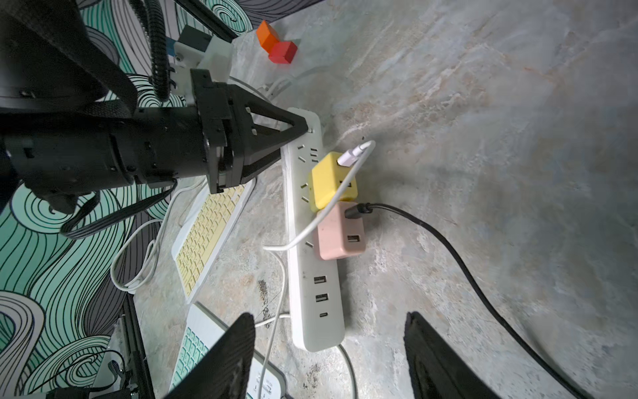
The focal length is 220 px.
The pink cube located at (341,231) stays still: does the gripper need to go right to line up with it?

Yes

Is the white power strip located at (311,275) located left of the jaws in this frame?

Yes

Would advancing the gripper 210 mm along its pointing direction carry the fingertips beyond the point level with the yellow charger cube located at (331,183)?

Yes

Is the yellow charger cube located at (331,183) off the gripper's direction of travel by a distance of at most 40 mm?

Yes

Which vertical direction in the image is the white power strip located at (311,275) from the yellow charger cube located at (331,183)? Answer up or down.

Down

